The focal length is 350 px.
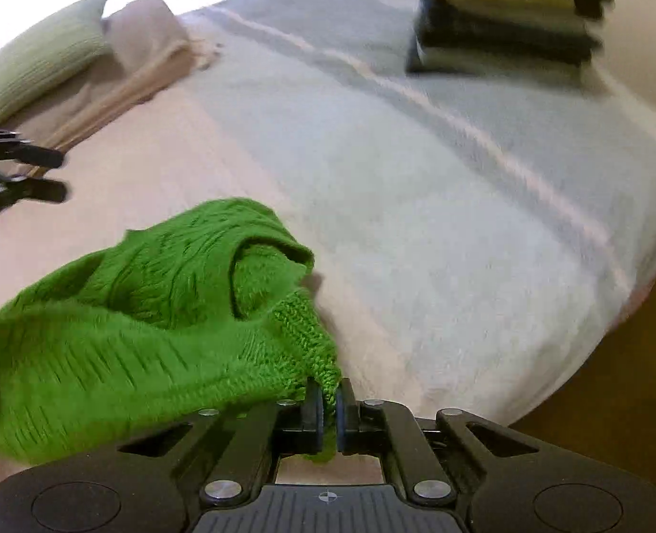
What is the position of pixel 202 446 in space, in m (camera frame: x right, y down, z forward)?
(-0.029, 0.040, 0.068)

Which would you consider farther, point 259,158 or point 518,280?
point 259,158

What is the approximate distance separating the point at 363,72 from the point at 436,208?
33.5cm

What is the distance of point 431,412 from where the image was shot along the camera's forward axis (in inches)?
10.45

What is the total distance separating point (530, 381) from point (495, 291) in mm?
94

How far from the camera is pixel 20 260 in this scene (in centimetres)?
45.2

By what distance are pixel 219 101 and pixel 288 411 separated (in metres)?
0.620

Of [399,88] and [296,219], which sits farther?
[399,88]

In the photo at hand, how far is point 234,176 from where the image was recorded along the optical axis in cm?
44.9

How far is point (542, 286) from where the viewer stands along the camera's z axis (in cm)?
31.2

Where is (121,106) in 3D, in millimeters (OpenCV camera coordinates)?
(-428, -352, 592)

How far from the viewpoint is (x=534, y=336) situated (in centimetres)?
28.6

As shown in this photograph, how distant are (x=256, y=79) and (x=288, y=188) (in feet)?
1.082

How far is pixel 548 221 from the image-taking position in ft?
1.151

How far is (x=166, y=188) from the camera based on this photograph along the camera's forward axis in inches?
18.29

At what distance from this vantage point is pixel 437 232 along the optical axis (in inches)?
14.14

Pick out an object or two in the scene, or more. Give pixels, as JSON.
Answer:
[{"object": "green knit sweater", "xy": [128, 334]}]

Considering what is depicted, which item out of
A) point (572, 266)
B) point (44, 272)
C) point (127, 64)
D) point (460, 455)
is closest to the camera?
point (460, 455)
